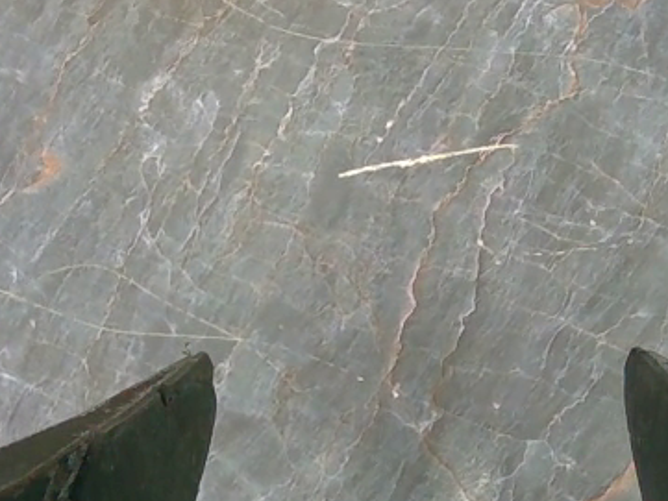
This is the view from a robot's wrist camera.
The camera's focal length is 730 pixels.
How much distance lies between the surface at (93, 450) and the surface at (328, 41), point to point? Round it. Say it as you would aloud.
Twenty-three centimetres
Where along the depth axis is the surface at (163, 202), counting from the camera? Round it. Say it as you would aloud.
Thirty-one centimetres
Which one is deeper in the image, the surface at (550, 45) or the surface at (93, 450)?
The surface at (550, 45)
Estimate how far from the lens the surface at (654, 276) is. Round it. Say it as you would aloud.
Twenty-four centimetres
